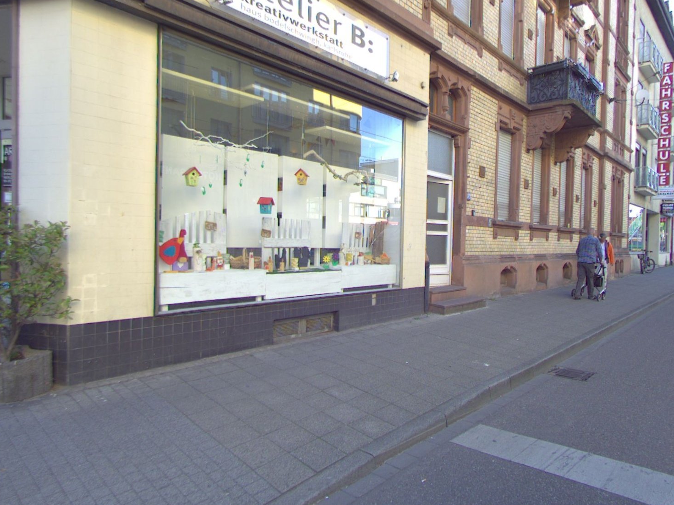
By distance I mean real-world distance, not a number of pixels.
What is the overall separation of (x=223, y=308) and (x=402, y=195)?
3582 millimetres

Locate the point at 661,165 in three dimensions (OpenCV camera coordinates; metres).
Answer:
(17.53, -4.54, 23.85)

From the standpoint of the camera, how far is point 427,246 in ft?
26.1

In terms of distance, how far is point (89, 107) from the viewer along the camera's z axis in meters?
4.02

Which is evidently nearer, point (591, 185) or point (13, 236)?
point (13, 236)

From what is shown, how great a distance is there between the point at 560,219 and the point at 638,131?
37.9 ft

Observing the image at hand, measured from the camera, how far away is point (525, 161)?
11.3 meters

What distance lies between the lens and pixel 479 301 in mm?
8827

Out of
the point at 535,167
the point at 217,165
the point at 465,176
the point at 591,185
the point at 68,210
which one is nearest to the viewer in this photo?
the point at 68,210

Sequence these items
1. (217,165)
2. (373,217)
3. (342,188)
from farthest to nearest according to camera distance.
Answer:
(373,217) → (342,188) → (217,165)

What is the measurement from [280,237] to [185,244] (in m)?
1.34

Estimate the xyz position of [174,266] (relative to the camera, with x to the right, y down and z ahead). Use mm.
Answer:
(-1724, 139, 4910)

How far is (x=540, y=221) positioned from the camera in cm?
1216

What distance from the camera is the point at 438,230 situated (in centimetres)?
906

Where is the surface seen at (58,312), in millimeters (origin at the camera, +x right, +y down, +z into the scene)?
(-2342, 490, 3944)

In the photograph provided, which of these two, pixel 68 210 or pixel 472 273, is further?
pixel 472 273

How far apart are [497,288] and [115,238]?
27.1ft

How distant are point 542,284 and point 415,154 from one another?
691 centimetres

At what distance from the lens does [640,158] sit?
22.0 meters

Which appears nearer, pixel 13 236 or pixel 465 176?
pixel 13 236

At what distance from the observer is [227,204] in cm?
589

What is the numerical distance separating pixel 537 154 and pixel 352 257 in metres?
7.97

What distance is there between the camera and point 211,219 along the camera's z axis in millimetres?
5692
